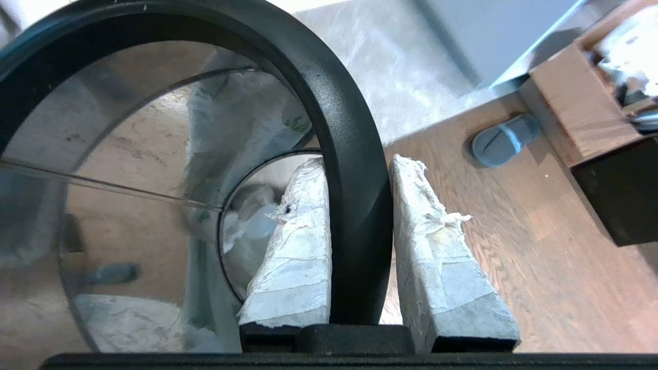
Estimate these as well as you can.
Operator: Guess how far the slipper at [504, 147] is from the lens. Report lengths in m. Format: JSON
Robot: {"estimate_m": 0.937}
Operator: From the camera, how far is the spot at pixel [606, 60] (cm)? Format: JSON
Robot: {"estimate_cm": 80.8}
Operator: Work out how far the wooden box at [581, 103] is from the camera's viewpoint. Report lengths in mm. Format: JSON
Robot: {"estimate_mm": 916}
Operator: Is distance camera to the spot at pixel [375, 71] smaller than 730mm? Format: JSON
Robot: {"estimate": false}
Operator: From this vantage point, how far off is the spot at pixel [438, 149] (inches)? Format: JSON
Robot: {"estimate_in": 38.1}
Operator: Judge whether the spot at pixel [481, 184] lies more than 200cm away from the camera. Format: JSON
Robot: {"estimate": false}
